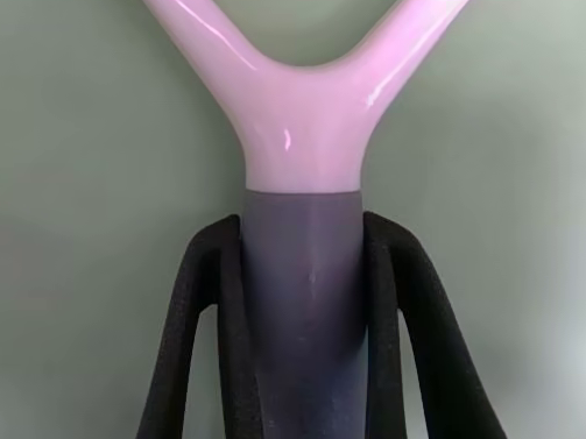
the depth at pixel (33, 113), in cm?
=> 12 cm
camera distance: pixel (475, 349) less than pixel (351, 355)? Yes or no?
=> no
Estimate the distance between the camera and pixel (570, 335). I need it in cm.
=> 13 cm
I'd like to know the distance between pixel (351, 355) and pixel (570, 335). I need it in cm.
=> 5 cm
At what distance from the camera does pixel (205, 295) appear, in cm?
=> 11 cm
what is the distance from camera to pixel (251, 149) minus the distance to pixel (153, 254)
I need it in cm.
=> -2 cm
